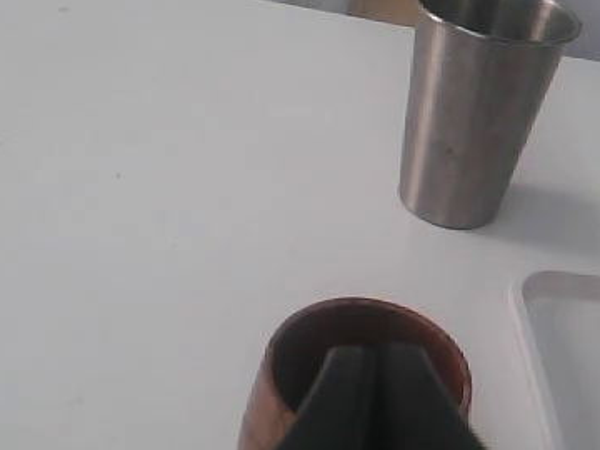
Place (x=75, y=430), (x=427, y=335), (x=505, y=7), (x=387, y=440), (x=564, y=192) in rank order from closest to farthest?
(x=387, y=440) → (x=427, y=335) → (x=75, y=430) → (x=505, y=7) → (x=564, y=192)

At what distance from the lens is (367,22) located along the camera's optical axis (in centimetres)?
73.1

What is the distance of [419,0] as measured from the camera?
1.373ft

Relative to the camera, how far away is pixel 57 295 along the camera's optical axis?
39.1cm

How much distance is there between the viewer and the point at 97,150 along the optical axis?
49.6 centimetres

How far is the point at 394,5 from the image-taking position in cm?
77.5

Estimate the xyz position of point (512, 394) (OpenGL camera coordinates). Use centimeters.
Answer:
(9.5, -7.6, -36.8)

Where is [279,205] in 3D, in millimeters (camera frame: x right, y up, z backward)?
(-12, 11, -471)

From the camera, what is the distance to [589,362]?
0.388 meters

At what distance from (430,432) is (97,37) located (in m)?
0.589

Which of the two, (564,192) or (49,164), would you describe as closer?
(49,164)

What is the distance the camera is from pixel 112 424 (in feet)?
1.095

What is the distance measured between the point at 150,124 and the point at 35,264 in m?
0.152

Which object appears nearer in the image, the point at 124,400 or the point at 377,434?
the point at 377,434

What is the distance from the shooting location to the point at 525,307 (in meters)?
0.400

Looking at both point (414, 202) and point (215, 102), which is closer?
point (414, 202)

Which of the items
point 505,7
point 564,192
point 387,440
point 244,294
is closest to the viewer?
point 387,440

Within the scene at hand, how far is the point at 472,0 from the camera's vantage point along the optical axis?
1.496ft

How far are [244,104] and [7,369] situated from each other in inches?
10.71

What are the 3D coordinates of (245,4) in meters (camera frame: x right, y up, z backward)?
(-0.048, 0.197, -0.727)

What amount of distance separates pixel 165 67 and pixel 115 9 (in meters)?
0.112

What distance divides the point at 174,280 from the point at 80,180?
10.1 centimetres

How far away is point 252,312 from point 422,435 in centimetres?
30.7
